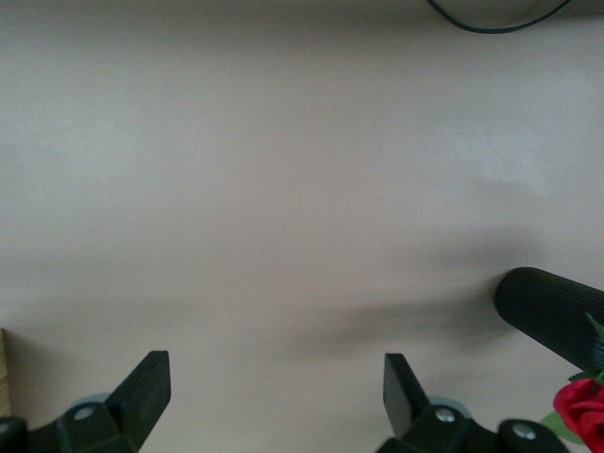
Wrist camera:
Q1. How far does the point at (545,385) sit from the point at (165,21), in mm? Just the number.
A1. 800

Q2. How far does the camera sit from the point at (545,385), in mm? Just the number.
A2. 587

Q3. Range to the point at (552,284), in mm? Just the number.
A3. 467

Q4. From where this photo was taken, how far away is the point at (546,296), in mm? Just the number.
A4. 454

